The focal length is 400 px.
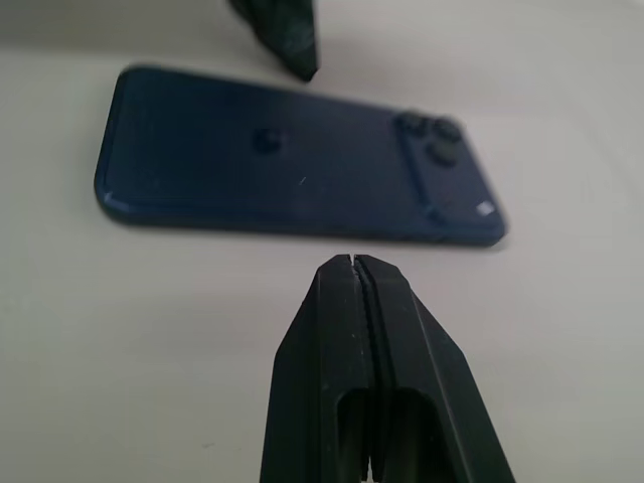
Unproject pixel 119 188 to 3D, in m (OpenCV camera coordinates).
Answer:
(-0.067, -0.018, 0.134)

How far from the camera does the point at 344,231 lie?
6.15 inches

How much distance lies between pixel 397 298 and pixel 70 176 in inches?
4.99

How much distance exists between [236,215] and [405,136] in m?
0.102

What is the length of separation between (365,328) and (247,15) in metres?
0.174

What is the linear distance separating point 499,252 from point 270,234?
4.39 inches

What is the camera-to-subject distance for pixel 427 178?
186 mm

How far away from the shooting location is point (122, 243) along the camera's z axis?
0.131 m

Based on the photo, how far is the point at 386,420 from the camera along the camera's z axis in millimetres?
60

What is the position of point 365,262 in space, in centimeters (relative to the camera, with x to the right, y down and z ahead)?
(1.0, 0.4, 8.4)

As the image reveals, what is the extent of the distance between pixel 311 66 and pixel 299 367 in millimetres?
177

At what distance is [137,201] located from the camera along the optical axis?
0.133 meters

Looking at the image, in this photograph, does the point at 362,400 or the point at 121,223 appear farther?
the point at 121,223

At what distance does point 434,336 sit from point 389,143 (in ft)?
0.463

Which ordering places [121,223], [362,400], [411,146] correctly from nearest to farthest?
1. [362,400]
2. [121,223]
3. [411,146]

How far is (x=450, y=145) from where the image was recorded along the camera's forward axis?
0.206m

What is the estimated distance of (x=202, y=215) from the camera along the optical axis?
0.138 metres

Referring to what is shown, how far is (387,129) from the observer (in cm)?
19.8

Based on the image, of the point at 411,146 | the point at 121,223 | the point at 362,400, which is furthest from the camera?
the point at 411,146

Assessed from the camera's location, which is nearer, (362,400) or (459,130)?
(362,400)

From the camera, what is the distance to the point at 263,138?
0.549 ft

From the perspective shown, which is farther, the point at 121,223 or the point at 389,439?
the point at 121,223

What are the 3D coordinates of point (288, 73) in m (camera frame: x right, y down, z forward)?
(-0.015, -0.087, 0.207)
